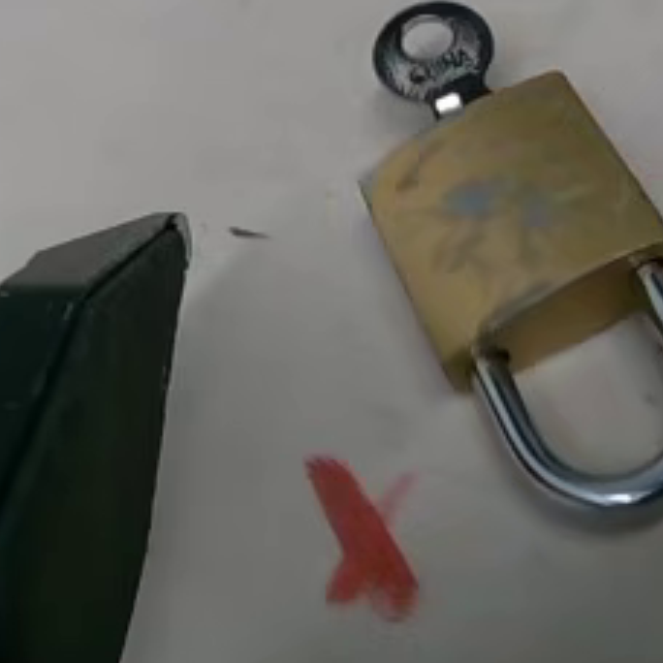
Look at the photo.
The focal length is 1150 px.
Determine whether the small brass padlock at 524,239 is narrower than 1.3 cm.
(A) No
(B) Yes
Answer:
A
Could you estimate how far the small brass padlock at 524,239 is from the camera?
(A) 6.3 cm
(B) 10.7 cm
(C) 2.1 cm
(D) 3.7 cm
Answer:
B
